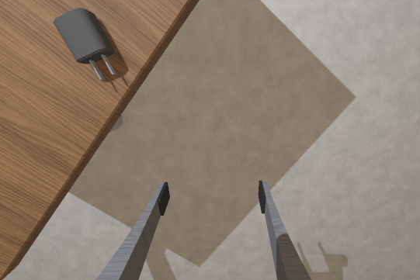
Query: What's the left-right and up-down distance between where the gripper is pointing and the charger? Answer in a sentence.
Result: That's 0.114 m left and 0.083 m up.
Query: If the hand keeps moving straight where it points, how far until the fingertips are level with the charger? Tell me briefly.
Result: The charger: 0.109 m.
